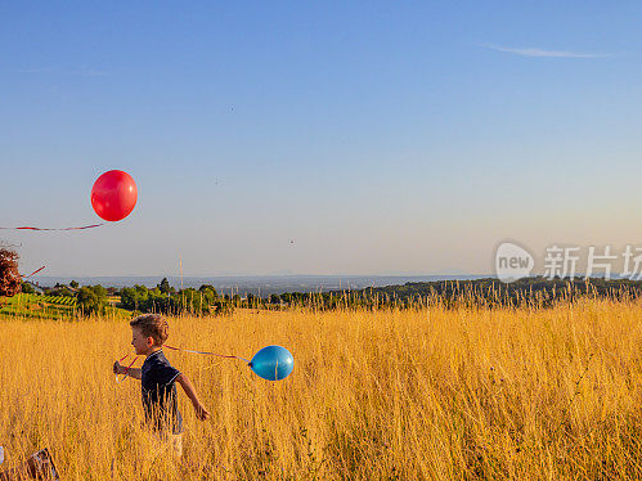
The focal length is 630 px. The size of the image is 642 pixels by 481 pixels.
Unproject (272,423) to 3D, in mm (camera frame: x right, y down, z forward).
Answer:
(-358, 1334, 4488)

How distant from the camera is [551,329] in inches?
323

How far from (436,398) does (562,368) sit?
4.18ft

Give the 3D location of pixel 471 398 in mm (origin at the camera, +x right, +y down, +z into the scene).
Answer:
(1241, 1317, 5298)

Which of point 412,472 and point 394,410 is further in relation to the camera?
point 394,410

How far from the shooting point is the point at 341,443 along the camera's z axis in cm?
433

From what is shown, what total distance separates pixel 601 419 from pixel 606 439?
0.35 meters

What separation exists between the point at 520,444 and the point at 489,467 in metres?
0.38

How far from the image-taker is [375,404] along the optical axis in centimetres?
550

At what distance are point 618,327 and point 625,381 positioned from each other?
299 centimetres

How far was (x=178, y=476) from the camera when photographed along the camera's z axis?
3475 mm

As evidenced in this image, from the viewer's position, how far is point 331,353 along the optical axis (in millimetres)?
7711

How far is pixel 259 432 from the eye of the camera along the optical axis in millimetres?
4216

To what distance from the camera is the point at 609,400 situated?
4.83 meters

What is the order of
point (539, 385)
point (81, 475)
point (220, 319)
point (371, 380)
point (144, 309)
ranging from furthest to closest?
point (144, 309) → point (220, 319) → point (371, 380) → point (539, 385) → point (81, 475)

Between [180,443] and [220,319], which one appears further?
[220,319]

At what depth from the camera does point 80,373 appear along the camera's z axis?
6.89 metres

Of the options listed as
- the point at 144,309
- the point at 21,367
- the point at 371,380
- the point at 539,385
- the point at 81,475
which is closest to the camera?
the point at 81,475

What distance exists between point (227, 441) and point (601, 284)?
380 inches

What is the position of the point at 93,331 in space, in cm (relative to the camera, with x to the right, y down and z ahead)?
(-413, 165, 1099)

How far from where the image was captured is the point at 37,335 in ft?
36.4

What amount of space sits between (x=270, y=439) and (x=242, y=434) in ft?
1.46
